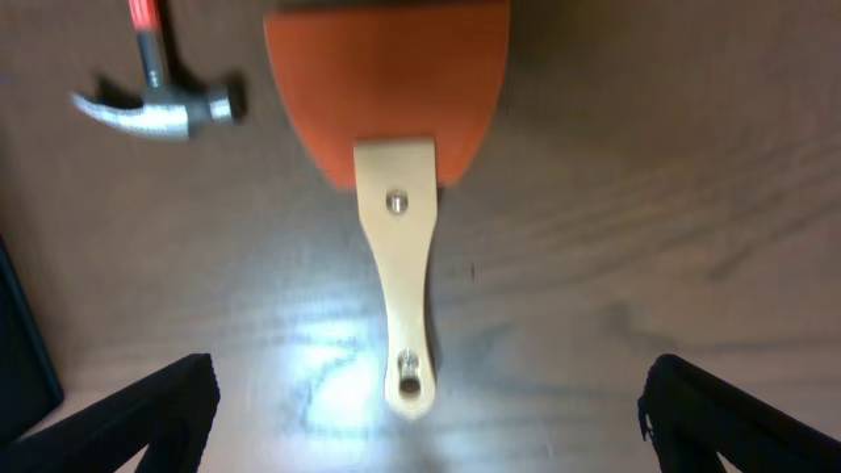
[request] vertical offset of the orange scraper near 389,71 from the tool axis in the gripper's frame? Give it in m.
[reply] Up 0.060 m.
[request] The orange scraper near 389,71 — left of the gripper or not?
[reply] Yes.
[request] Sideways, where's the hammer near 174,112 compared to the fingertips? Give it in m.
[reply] Left 0.101 m.
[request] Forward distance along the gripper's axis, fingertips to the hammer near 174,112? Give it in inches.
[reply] About 4.2 in.
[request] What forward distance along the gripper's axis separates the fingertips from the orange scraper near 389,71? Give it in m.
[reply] About 0.110 m.
